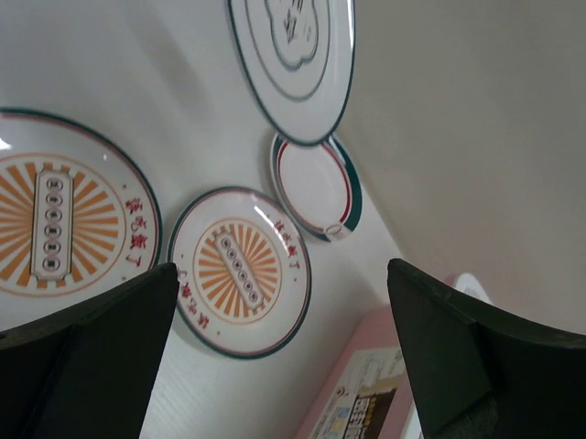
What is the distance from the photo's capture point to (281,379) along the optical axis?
382 mm

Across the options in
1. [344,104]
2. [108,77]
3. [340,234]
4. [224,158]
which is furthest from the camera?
[340,234]

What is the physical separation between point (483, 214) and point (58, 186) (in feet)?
1.71

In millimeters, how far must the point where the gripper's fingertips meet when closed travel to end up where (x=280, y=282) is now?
267

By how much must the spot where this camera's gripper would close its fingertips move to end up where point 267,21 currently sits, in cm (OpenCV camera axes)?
(-1.1, -13.8, 6.4)

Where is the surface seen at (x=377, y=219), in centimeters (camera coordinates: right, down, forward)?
(13.7, -0.5, 59.8)

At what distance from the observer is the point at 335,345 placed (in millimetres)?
451

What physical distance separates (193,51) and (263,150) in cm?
14.0

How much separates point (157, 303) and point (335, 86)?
219 mm

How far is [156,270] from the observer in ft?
0.43

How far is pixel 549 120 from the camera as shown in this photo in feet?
1.39

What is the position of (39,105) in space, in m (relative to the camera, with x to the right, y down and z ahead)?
(-0.208, -0.095, 0.291)

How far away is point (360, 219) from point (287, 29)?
0.37 m

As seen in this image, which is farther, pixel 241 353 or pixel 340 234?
pixel 340 234

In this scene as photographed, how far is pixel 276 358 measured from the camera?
0.39 metres

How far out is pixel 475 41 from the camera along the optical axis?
0.43m

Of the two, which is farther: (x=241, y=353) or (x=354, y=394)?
(x=354, y=394)

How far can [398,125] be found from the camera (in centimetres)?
52.7

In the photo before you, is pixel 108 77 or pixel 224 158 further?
pixel 224 158

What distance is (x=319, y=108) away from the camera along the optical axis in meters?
0.27

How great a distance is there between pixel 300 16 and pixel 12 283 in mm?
268

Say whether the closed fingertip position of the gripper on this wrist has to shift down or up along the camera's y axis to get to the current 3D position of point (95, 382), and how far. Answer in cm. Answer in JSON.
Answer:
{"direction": "down", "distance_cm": 2.0}

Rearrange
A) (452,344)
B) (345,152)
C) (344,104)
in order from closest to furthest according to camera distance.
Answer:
(452,344), (344,104), (345,152)

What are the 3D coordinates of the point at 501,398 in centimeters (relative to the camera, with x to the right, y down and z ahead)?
(3.9, 3.3, 6.7)

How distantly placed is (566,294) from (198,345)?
1.680 ft

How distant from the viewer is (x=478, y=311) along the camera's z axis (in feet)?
0.29

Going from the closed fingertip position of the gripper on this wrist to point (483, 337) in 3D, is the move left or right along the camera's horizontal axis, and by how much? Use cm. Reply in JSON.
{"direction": "right", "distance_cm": 4.4}
